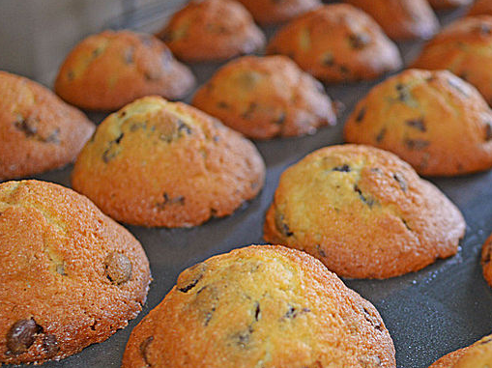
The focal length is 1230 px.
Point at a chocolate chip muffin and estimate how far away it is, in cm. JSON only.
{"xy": [258, 356], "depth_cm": 23.1}
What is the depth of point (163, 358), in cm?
23.9
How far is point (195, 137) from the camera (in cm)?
30.5
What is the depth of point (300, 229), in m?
0.285
